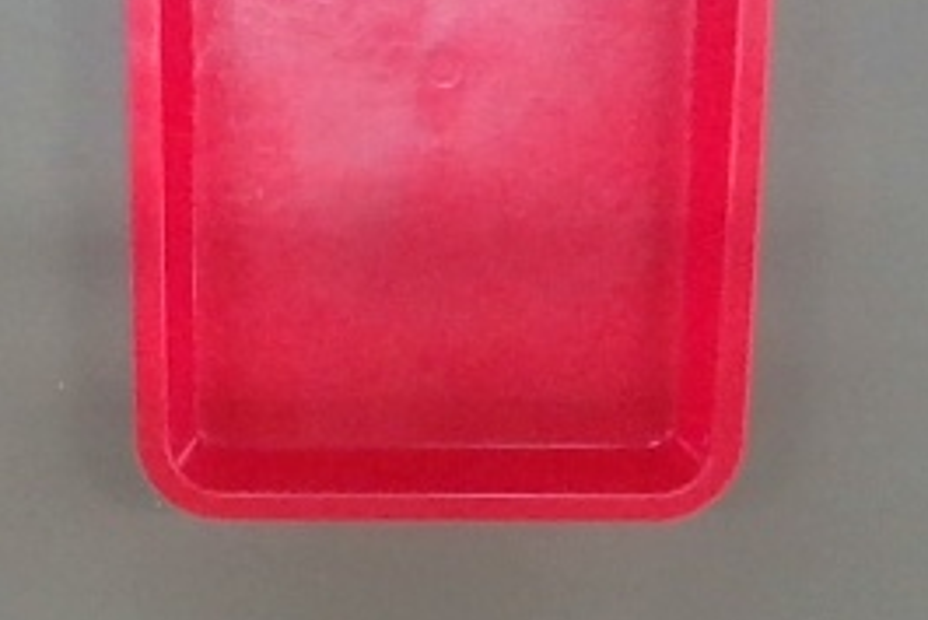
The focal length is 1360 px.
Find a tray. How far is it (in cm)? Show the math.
Position in the image: (456, 169)
Edges: (131, 124), (765, 124)
Size in pixels = 765 - 131 = 634 px
Real size ≈ 26.5 cm
Distance = focal length · real size / size in pixels = 1360 · 26.5 / 634 = 56.8 cm
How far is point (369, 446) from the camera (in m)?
0.62
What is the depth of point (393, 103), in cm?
58.9
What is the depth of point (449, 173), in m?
0.59
